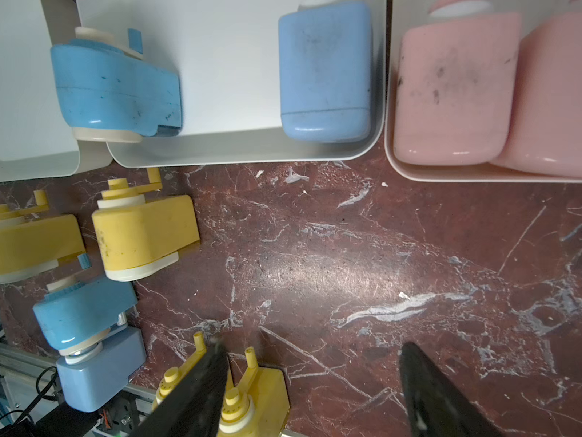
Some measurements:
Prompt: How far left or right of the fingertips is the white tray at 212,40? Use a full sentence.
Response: The lateral offset of the white tray at 212,40 from the gripper fingertips is 97 mm to the left.

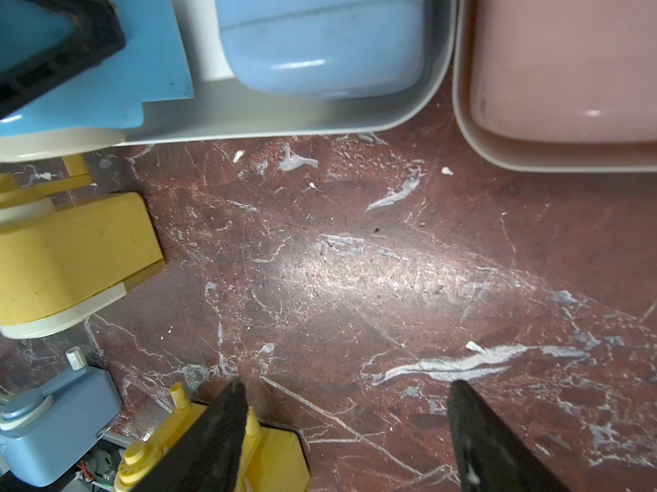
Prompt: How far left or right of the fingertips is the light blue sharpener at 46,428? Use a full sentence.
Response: The lateral offset of the light blue sharpener at 46,428 from the gripper fingertips is 275 mm to the left.

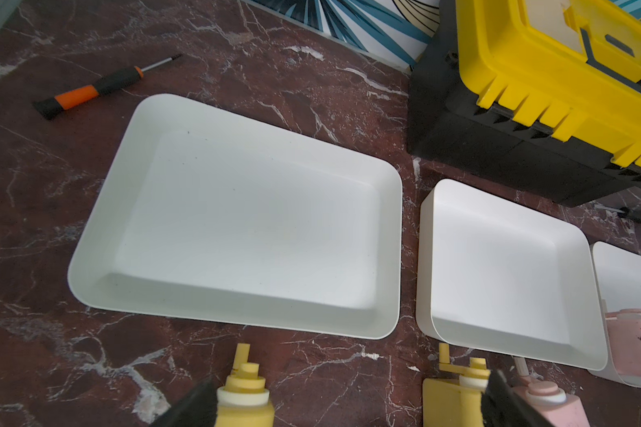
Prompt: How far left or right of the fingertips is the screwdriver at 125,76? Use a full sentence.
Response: The lateral offset of the screwdriver at 125,76 from the gripper fingertips is 228 mm to the left.

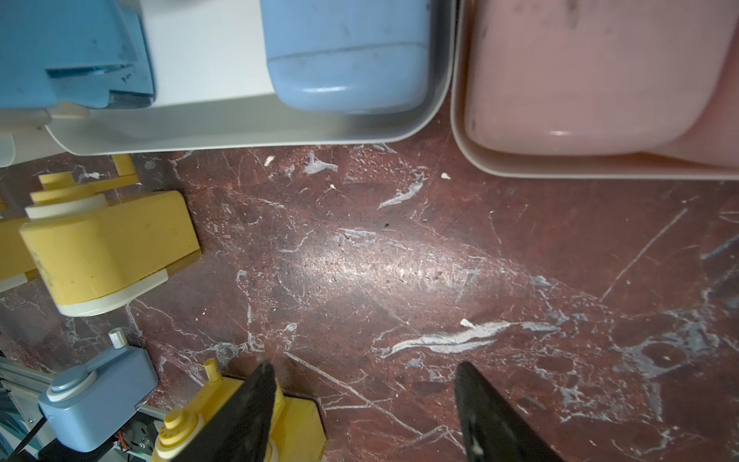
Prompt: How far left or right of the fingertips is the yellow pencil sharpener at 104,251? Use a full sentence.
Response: The lateral offset of the yellow pencil sharpener at 104,251 from the gripper fingertips is 169 mm to the left.

